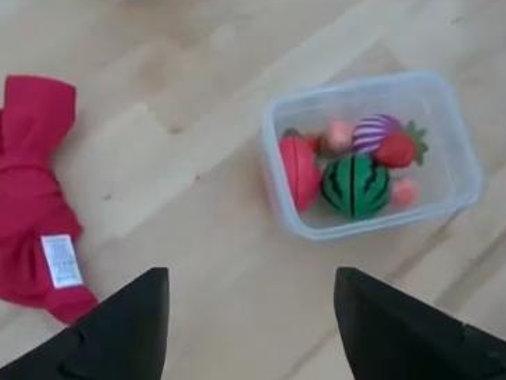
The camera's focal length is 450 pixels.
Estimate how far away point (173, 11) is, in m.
0.45
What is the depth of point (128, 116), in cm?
42.6
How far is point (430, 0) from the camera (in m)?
0.50
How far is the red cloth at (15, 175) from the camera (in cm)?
36.4
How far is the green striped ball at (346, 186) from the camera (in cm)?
37.6
